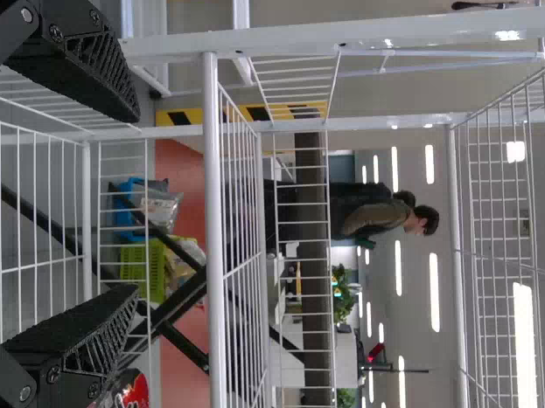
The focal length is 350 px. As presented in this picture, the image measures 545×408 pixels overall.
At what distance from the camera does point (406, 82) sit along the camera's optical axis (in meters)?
1.453

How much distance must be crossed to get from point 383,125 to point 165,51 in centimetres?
33.1

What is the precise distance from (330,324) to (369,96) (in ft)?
4.011

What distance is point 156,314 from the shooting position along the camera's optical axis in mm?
683

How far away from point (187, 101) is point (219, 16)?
41.9 centimetres

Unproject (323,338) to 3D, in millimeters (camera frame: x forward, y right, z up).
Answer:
(479, 71, -188)

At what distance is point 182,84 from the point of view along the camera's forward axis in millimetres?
1584

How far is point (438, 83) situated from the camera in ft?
4.709

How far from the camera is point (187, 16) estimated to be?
1593 millimetres

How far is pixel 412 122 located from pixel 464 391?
14.94 inches

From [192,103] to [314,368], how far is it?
4.546 feet

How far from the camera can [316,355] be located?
48.3 cm

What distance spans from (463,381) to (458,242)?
19.1 cm

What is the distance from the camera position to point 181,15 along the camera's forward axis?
159.7 cm

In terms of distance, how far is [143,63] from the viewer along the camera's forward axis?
271mm

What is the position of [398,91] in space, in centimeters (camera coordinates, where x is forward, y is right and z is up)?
(145.5, 53.7, 48.2)

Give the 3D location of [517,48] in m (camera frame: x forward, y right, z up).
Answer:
(1.407, 1.018, 0.648)

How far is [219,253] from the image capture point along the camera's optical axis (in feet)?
0.840
